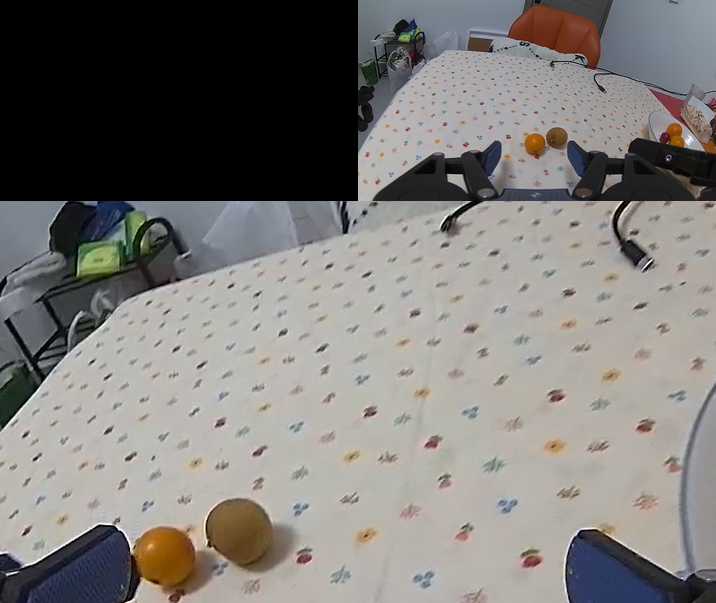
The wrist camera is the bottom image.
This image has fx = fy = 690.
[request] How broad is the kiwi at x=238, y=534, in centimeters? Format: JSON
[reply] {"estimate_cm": 2.8}
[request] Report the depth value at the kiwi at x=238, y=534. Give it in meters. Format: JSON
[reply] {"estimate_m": 0.253}
